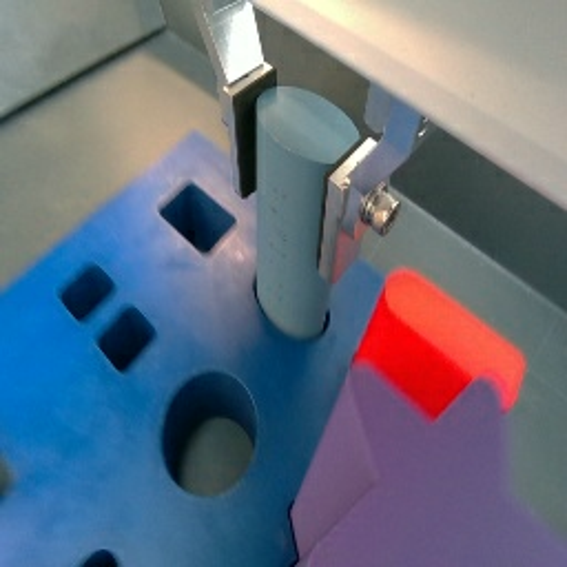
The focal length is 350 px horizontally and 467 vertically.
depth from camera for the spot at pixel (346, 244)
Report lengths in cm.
Approx. 13.2 cm.
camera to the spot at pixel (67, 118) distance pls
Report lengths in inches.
Approx. 12.6 in.
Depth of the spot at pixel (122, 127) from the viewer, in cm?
Approx. 32.0 cm.
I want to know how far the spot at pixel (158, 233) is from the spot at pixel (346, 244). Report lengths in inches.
Approx. 4.7 in.
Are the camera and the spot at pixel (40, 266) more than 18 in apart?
Nope.
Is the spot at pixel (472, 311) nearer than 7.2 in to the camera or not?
Nope.
